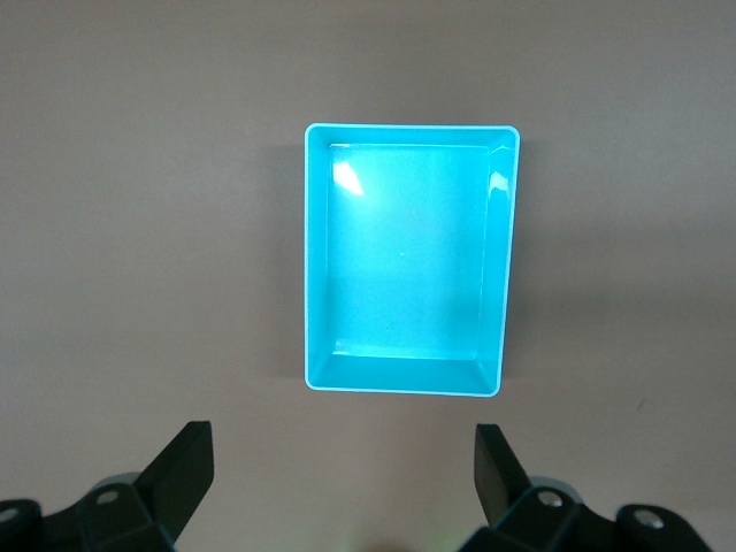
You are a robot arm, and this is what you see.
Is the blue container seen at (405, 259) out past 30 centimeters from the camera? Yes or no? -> yes
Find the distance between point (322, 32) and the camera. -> 22.8 inches
